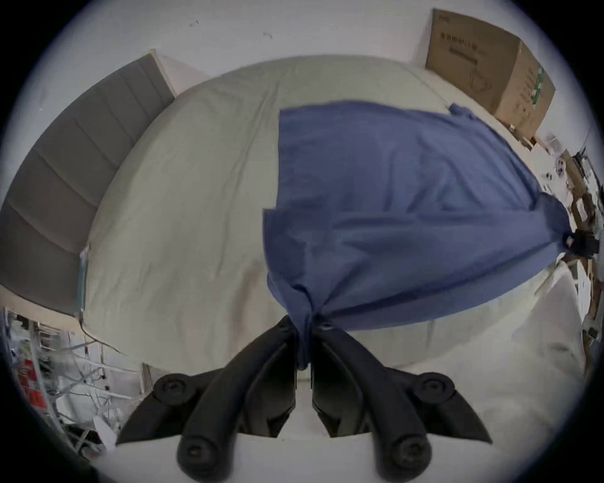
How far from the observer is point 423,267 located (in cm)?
14.8

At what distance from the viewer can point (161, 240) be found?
7.72 inches

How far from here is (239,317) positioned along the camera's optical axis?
0.149 meters

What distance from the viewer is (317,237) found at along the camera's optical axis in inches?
6.42

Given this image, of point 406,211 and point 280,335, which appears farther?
point 406,211

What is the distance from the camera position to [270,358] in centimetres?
6.5

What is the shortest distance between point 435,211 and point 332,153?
148 millimetres

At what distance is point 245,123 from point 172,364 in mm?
391

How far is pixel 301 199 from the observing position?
0.189m

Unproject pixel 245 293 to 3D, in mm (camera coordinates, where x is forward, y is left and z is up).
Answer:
(158, 53, -48)

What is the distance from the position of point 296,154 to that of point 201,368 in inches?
10.95

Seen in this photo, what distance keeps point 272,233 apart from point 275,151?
134 millimetres

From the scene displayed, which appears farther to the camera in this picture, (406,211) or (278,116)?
(278,116)

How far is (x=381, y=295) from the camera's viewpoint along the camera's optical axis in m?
0.144

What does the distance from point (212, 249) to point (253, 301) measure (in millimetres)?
75

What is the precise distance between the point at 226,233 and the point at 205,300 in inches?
3.00

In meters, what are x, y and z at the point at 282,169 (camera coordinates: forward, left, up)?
(0.214, 0.026, 0.092)

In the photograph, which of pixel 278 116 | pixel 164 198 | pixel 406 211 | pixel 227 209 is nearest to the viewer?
pixel 406 211

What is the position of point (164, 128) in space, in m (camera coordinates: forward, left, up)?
(0.375, 0.436, 0.359)

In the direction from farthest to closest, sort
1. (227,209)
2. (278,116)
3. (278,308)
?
(278,116)
(227,209)
(278,308)

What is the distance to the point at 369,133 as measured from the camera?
0.730 ft

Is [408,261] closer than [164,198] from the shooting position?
Yes

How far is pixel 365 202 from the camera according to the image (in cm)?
17.9
